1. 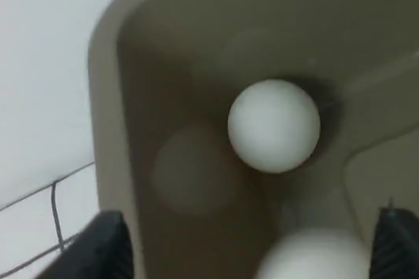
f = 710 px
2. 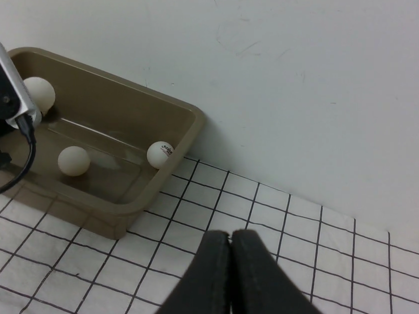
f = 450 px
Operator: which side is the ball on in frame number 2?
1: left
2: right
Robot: 1
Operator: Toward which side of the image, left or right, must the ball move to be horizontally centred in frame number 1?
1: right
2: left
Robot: 2
